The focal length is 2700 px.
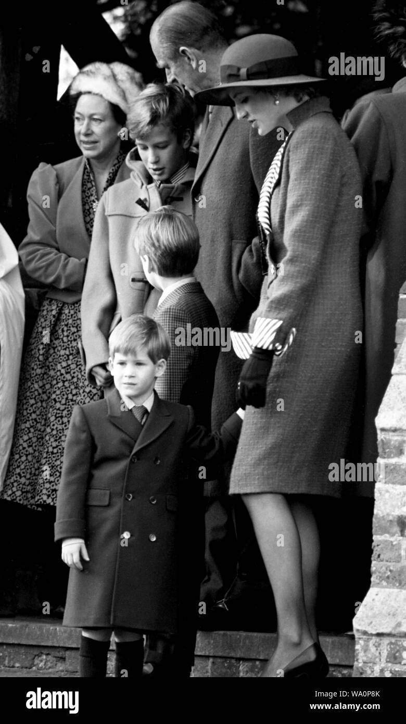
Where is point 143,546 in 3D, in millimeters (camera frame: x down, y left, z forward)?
(554, 179, 8102)

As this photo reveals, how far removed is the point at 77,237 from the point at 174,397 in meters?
2.02

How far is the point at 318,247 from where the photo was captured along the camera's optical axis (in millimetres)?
8164

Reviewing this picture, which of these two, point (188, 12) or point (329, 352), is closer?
point (329, 352)

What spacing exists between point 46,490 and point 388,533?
8.41 ft

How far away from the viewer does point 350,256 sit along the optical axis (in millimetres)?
8352

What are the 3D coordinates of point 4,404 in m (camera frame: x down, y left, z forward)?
(0.16, 0.75, 10.25)

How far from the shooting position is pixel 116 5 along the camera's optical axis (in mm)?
12609

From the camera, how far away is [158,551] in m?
8.12

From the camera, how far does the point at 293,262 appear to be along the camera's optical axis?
815 centimetres

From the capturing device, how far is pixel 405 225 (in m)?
8.76

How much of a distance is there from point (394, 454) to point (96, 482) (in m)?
0.99

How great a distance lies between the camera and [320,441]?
8.23m

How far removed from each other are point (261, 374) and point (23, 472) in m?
2.49

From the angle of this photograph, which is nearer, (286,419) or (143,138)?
(286,419)

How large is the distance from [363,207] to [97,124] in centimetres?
213

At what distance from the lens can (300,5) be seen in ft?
40.2

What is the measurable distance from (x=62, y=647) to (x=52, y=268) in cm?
150

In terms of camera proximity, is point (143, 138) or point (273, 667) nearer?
point (273, 667)

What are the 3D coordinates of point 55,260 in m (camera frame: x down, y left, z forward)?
(-0.40, 0.57, 10.52)

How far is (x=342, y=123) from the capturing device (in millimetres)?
9305
